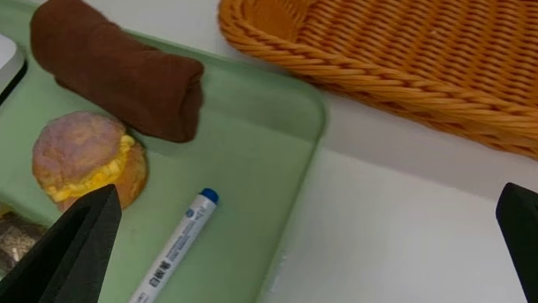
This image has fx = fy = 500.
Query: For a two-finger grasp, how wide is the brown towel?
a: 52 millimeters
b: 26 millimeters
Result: a
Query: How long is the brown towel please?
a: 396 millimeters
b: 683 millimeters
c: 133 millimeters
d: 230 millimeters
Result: c
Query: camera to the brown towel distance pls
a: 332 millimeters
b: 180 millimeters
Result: a
